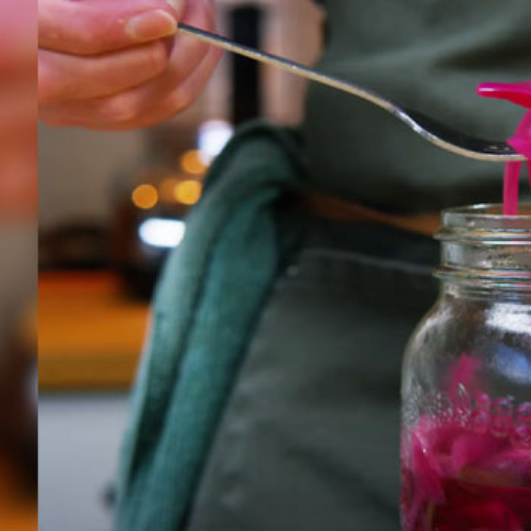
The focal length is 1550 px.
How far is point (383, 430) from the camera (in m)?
0.496
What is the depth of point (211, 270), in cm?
51.8
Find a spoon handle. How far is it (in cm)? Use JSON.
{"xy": [287, 65], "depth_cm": 38.6}
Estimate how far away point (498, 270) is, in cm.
37.6
